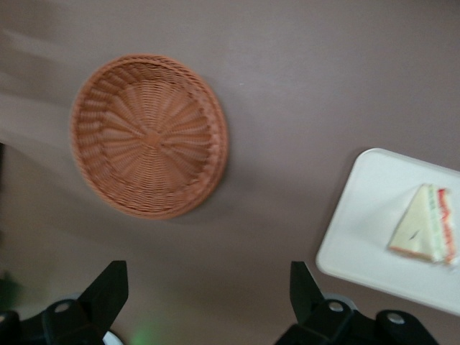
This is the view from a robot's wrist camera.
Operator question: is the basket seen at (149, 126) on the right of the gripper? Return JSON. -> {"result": false}
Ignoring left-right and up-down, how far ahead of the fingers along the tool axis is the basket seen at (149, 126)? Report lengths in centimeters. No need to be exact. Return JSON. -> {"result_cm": 39}
